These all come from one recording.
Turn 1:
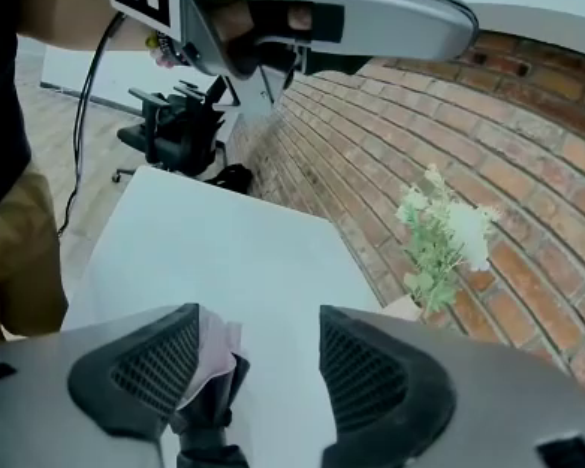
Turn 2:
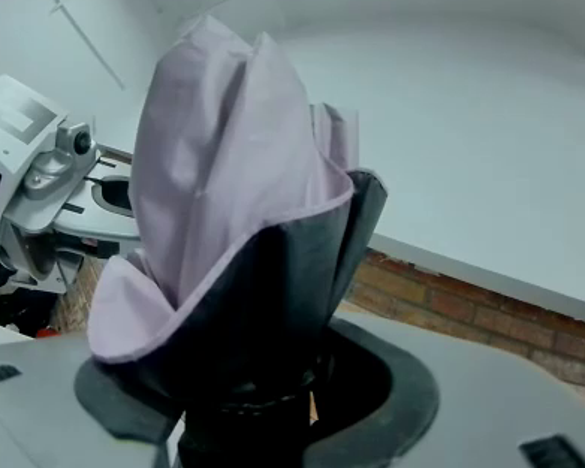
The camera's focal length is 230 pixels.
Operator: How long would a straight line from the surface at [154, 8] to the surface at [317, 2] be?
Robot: 2.057 m
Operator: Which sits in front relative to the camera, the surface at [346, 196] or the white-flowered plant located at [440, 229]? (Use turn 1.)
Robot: The white-flowered plant located at [440, 229]
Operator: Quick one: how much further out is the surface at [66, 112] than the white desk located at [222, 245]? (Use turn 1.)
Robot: 0.835 m
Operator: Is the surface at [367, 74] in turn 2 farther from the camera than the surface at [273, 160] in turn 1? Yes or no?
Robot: No
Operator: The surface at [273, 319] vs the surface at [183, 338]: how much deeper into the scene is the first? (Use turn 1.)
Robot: 0.281 m
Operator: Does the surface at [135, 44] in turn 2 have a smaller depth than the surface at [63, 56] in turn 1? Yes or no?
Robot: No
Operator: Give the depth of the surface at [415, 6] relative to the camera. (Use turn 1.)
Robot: 0.061 m
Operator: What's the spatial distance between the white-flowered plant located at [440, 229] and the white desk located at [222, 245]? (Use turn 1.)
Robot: 0.397 m
